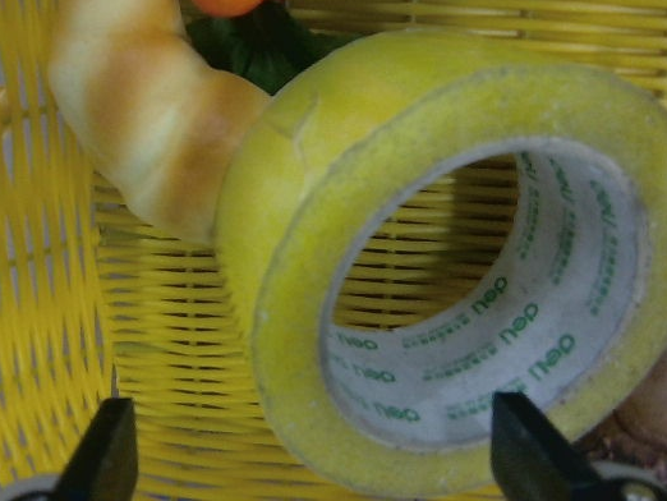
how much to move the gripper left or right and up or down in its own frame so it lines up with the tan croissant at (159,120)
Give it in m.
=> left: 0.040, then up: 0.077
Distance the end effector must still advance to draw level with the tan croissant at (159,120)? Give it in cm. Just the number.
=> 0.8
